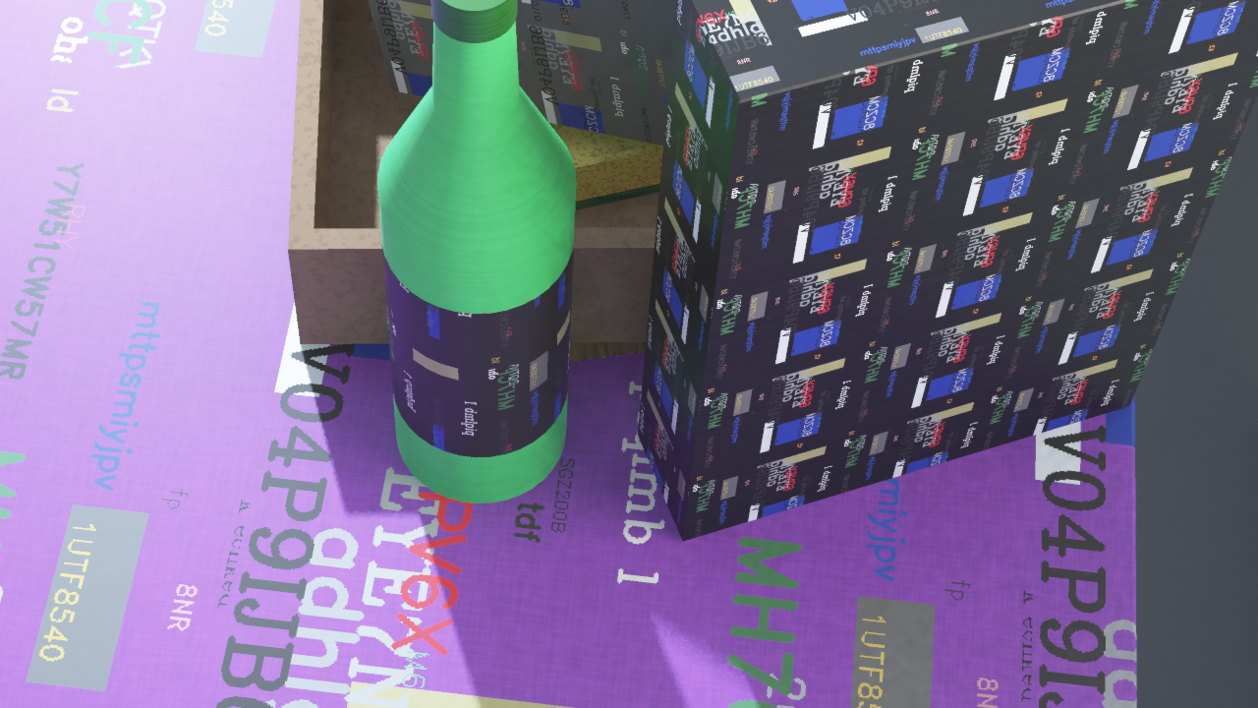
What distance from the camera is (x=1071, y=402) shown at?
1083 mm

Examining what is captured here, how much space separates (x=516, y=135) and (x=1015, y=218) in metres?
0.196

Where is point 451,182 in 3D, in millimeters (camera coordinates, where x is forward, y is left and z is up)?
(893, 65, 63)

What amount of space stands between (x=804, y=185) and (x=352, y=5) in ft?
1.340

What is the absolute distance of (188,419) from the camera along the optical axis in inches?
42.68

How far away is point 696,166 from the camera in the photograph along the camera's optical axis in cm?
87.6

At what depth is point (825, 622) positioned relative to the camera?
3.421 feet

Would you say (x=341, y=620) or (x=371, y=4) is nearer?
(x=341, y=620)

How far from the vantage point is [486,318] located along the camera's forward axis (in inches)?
37.16

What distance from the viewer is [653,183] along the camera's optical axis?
3.775ft

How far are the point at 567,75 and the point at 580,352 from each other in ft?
0.416

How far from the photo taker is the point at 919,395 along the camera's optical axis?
1.025 meters

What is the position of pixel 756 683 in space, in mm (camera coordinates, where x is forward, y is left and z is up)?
(1026, -54, -139)

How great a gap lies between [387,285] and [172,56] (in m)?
0.286

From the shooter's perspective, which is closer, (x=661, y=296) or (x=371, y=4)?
(x=661, y=296)

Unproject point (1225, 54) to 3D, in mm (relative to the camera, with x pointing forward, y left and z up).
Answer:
(887, -218, 109)

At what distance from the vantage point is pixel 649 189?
3.785 feet

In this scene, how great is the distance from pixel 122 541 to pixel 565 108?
0.275 m

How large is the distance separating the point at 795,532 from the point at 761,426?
0.086 m

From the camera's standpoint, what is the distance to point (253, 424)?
3.557ft
